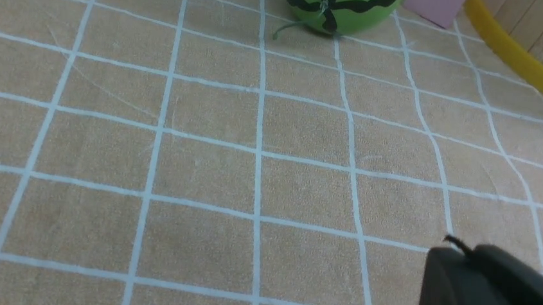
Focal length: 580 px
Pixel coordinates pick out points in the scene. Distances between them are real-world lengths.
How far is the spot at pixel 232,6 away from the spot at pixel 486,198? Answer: Looks like 17.6 centimeters.
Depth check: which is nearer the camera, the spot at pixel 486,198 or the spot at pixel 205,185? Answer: The spot at pixel 205,185, it seems.
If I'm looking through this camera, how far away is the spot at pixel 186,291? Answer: Somewhere near 20.9 centimeters.
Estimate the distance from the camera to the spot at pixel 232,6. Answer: Approximately 34.2 centimeters.
